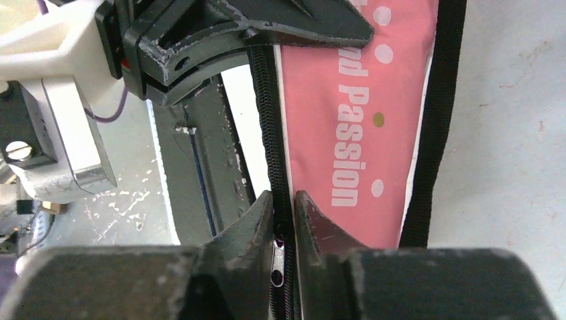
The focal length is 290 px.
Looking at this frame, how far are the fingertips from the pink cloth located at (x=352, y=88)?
7.1 cm
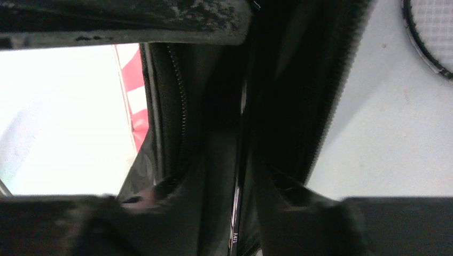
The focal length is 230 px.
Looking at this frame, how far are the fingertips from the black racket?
25.2 cm
